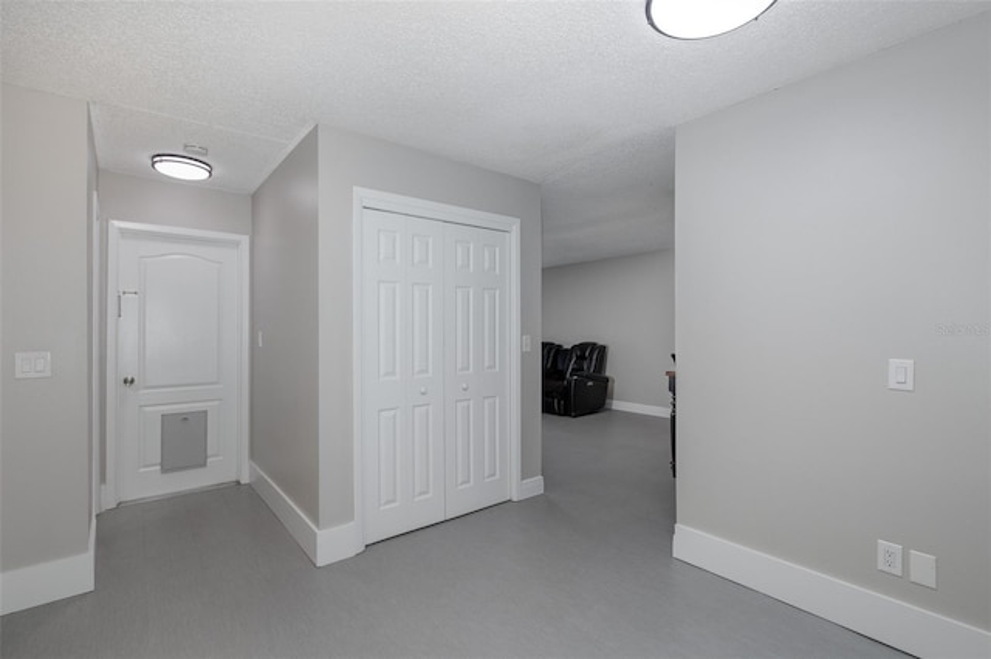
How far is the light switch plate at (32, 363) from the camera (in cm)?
225.8
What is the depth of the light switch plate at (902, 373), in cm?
193.6
